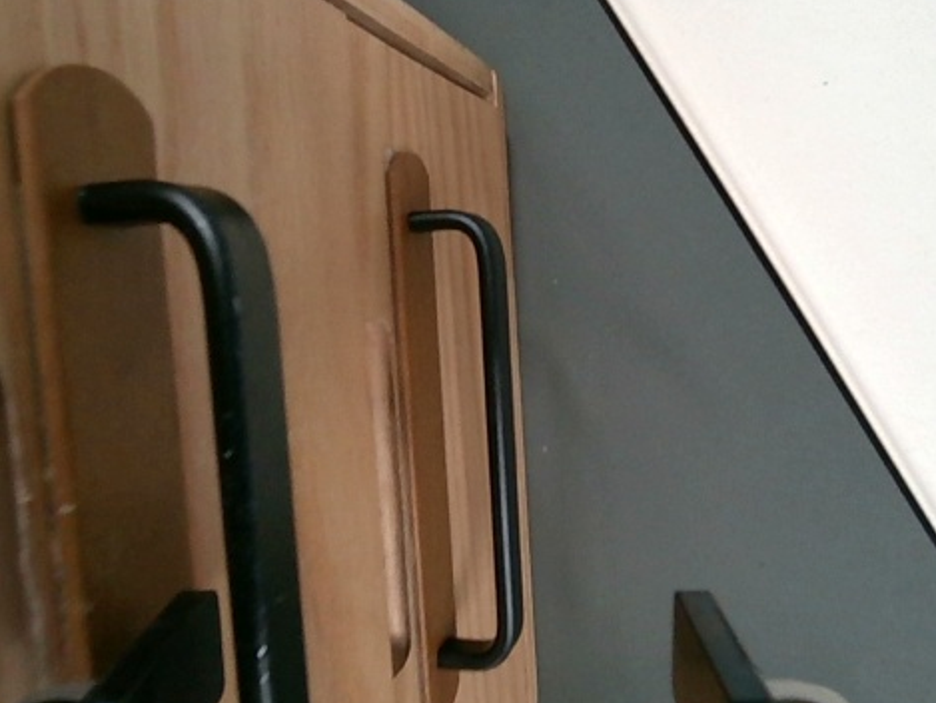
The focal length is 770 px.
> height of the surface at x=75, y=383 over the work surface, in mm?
roughly 285 millimetres
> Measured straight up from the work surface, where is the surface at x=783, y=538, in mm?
roughly 0 millimetres
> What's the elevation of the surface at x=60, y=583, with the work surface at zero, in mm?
roughly 292 millimetres
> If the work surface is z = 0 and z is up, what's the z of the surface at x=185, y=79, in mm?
roughly 246 millimetres
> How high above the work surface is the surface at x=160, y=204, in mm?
roughly 281 millimetres
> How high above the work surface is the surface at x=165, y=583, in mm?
roughly 270 millimetres
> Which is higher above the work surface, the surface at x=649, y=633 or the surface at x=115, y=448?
the surface at x=115, y=448
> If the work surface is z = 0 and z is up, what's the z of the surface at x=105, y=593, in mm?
roughly 284 millimetres
